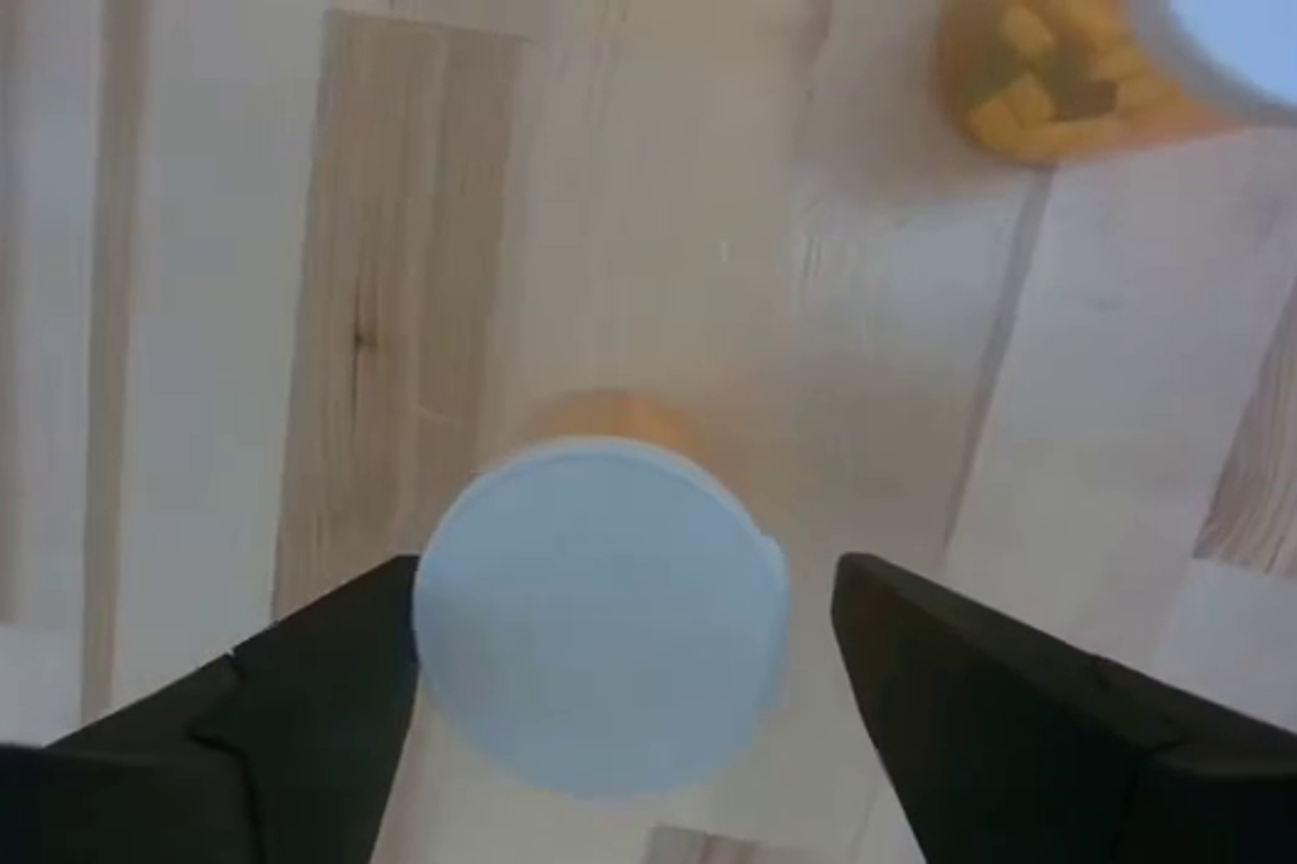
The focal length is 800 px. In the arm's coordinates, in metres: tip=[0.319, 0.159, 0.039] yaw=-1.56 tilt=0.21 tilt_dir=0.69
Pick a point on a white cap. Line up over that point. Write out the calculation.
White cap: at (599, 614)
Going straight down, the gripper lands at: (634, 582)
Offset right in the picture ≈ -0.004 m
Offset up in the picture ≈ 0.003 m
Picture right, in the arm's axes = (cos(yaw), sin(yaw)) = (cos(-1.56), sin(-1.56)) = (0.011, -1.000)
Picture up, in the arm's axes = (-sin(yaw), cos(yaw)) = (1.000, 0.011)
Move = offset right · picture right + offset up · picture up = -0.004 · (0.011, -1.000) + 0.003 · (1.000, 0.011) = (0.003, 0.004) m
Goal = tip + move = (0.319, 0.159) + (0.003, 0.004) = (0.322, 0.163) m
Length of the move = √(0.003² + 0.004²) = 0.005 m
Lined up already (within 0.02 m)? 0.005 < 0.02, so yes
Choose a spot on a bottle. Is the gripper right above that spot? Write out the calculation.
Bottle: at (1081, 77)
Going straight down, the gripper lands at: (634, 582)
Offset right in the picture ≈ 0.069 m
Offset up in the picture ≈ 0.073 m
Picture right, in the arm's axes = (cos(yaw), sin(yaw)) = (cos(-1.56), sin(-1.56)) = (0.011, -1.000)
Picture up, in the arm's axes = (-sin(yaw), cos(yaw)) = (1.000, 0.011)
Move = offset right · picture right + offset up · picture up = 0.069 · (0.011, -1.000) + 0.073 · (1.000, 0.011) = (0.074, -0.068) m
Goal = tip + move = (0.319, 0.159) + (0.074, -0.068) = (0.393, 0.091) m
Length of the move = √(0.074² + (-0.068)²) = 0.100 m
Lined up (within 0.02 m)? 0.100 ≥ 0.02, so no
